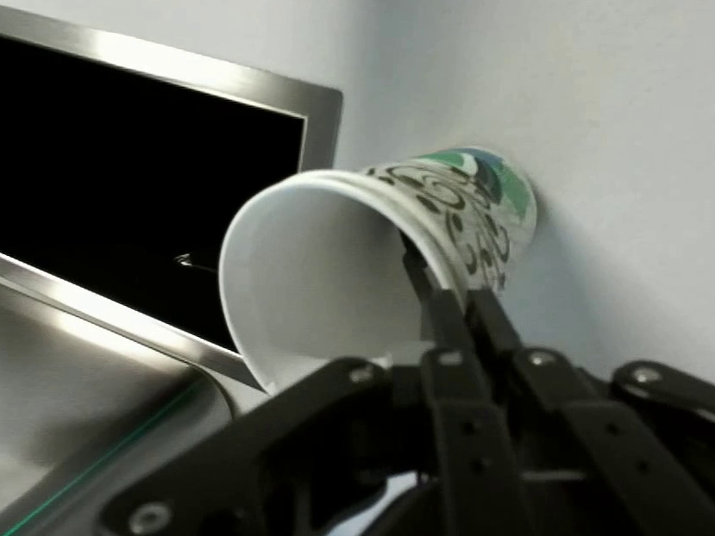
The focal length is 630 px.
Give me the range from the camera to the spot at pixel (259,8). Answer: Approx. 30.9 centimeters
Please tell me the depth of the spot at pixel (584,59) as seen from the camera. Answer: Approx. 25.9 centimeters
From where this photo was taken, how far away is the spot at pixel (576,148)? Answer: Approx. 27.2 centimeters
What's the camera's distance to the spot at pixel (246,24)? Answer: Approx. 31.5 centimeters
Work out how far the spot at pixel (236,439) is from the camera's viewpoint. Answer: Approx. 10.1 centimeters
Compute the depth of the spot at pixel (655,89) in camera coordinates. Answer: Approx. 25.3 centimeters
How far is it from the spot at pixel (576,148) over to the spot at pixel (449,17)? Answer: Approx. 7.9 centimeters
In three-dimensional space, how far apart are the spot at pixel (655,89) and the spot at pixel (259,8)? Answer: Approx. 18.4 centimeters
